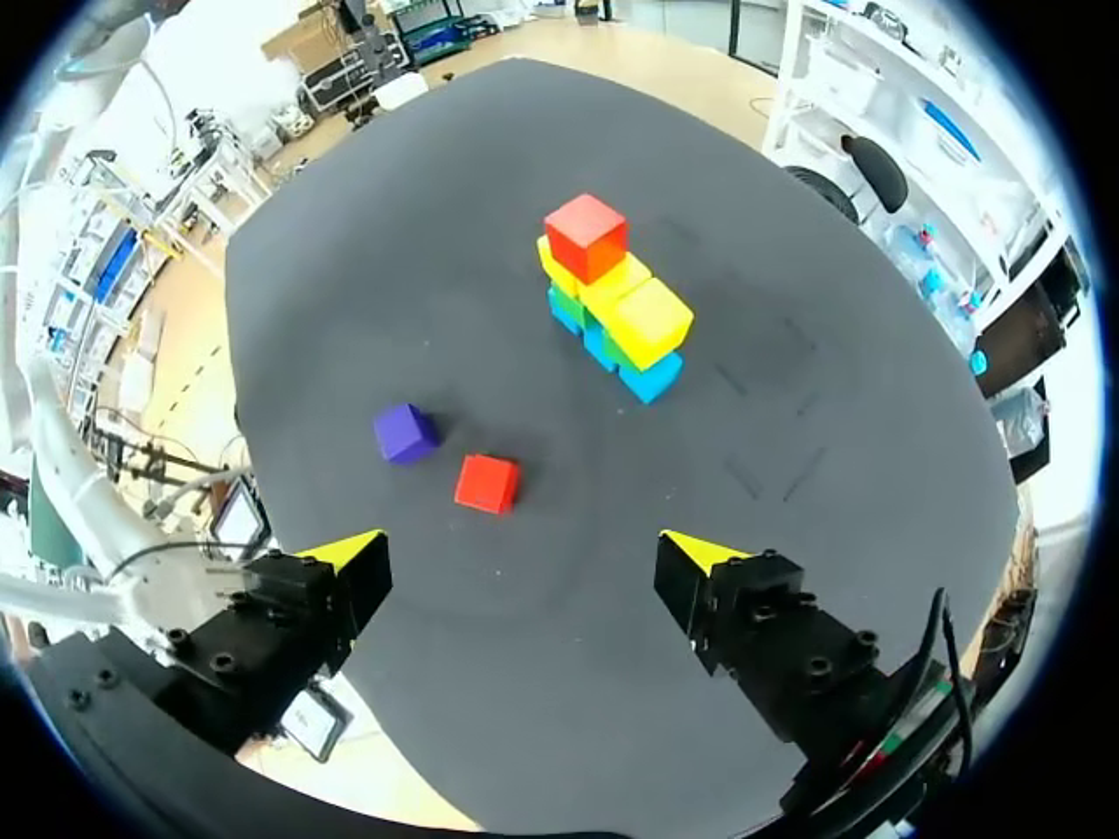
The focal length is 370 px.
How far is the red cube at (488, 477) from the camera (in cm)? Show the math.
Physical size ≈ 3.2 cm
Edges: (480, 510), (493, 459)
Size in the image = √((493 − 480)² + (510 − 459)²) = 53 px
Distance = focal length × physical size / size in the image = 370 × 3.2 / 53 = 22.3 cm
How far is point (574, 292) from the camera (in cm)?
20.8
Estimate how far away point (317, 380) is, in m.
0.301
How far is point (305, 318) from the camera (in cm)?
33.0
